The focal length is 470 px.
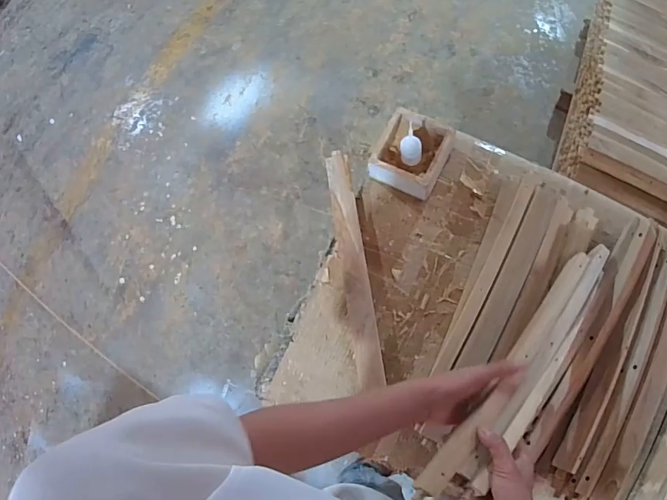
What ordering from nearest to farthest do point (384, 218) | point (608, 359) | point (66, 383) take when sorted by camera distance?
point (608, 359)
point (384, 218)
point (66, 383)

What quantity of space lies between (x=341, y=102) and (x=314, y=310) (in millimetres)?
1125

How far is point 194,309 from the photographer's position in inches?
61.45

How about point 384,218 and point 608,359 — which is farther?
point 384,218

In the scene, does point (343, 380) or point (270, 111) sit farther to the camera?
point (270, 111)

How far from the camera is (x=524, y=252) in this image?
0.669 m

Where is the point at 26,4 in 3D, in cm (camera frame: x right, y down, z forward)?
(-205.1, -160.6, 229.0)

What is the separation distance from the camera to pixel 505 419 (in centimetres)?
49.4

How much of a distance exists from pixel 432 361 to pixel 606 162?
2.497 ft

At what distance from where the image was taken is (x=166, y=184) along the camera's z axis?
1.689 metres

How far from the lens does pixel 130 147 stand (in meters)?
1.788

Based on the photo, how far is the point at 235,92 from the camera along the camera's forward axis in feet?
5.791

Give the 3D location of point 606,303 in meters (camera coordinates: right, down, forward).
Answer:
(0.413, 0.082, 0.624)

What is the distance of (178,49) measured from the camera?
6.263 ft

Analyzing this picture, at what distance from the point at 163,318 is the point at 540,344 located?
1.340 meters

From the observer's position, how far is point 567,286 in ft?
1.951

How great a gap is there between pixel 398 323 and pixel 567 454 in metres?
0.338

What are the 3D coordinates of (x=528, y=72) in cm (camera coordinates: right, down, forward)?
(74.4, -69.0, 161.4)

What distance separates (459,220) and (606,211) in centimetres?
27.3

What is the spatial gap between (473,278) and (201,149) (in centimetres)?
131.2

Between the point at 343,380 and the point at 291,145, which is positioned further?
the point at 291,145

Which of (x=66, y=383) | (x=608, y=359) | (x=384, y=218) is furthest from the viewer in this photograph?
(x=66, y=383)

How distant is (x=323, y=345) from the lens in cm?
72.9
